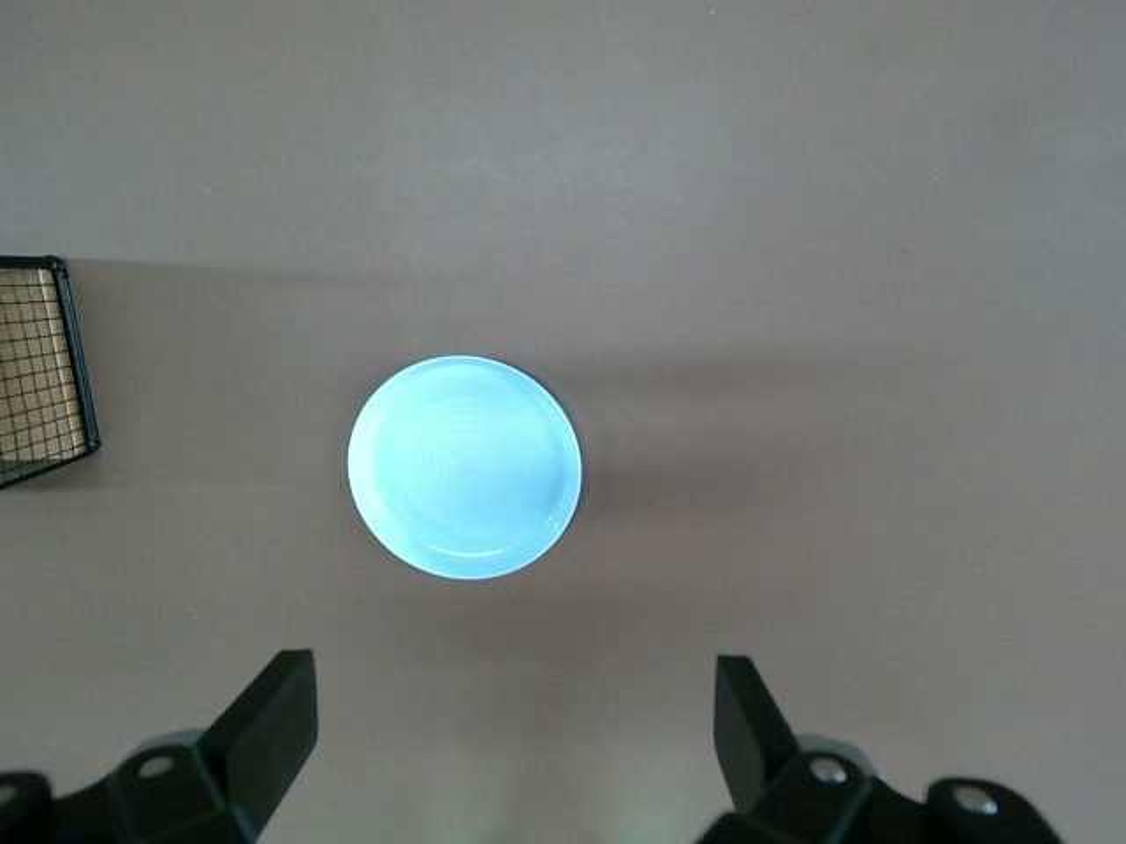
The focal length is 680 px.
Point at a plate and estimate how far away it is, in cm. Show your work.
Position in the image: (465, 465)
Edges: (347, 467), (581, 467)
Apparent span = 581 - 347 = 234 px
True span ≈ 18.8 cm
Distance = focal length · true span / apparent span = 680 · 18.8 / 234 = 54.6 cm
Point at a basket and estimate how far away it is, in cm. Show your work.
Position in the image: (41, 371)
Edges: (50, 255), (50, 470)
Apparent span = 470 - 255 = 215 px
True span ≈ 16.5 cm
Distance = focal length · true span / apparent span = 680 · 16.5 / 215 = 52.2 cm
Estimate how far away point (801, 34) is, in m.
0.472
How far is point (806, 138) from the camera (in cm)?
48.8
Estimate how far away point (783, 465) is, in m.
0.546
